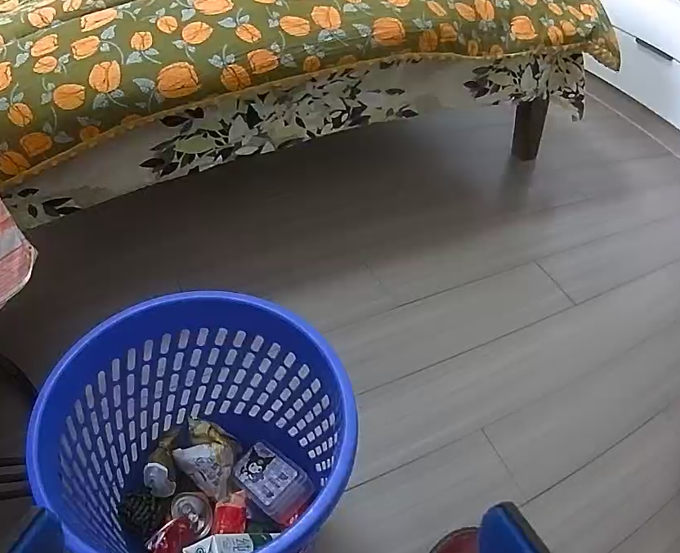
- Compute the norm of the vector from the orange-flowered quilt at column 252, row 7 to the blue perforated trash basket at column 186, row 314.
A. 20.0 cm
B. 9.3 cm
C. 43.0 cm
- C. 43.0 cm
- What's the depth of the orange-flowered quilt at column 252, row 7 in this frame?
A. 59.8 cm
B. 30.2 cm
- A. 59.8 cm
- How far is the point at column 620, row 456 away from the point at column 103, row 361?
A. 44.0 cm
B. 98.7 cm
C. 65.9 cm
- C. 65.9 cm
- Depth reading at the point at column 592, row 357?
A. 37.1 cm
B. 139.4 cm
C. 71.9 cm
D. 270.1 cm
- C. 71.9 cm
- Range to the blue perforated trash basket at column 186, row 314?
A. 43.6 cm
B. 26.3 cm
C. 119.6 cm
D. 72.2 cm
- A. 43.6 cm
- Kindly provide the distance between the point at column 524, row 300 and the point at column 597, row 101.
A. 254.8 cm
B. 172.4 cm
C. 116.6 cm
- C. 116.6 cm
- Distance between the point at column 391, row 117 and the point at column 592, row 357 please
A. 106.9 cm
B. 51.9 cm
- B. 51.9 cm
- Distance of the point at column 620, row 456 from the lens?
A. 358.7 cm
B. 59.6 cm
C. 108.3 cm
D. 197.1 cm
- B. 59.6 cm
